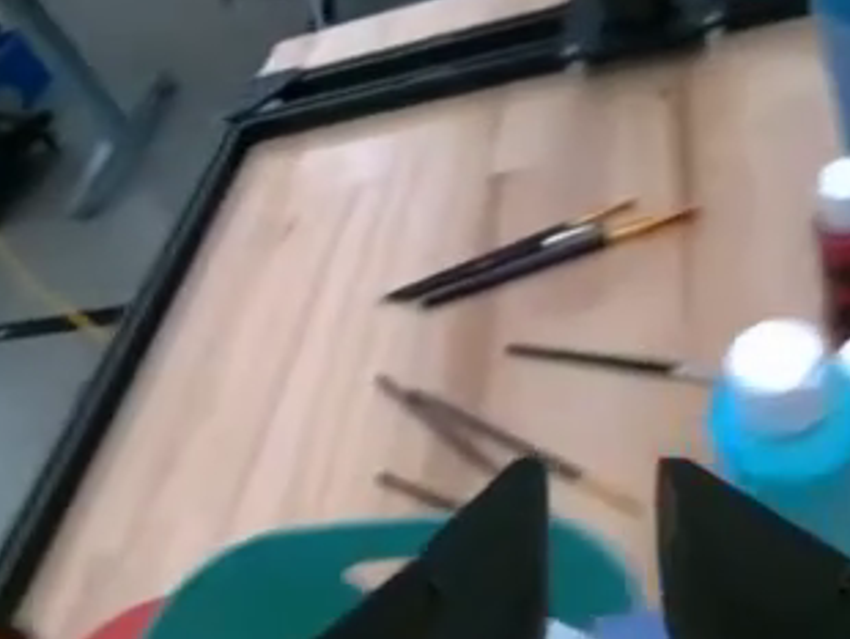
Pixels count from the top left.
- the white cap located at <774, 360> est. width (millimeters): 28
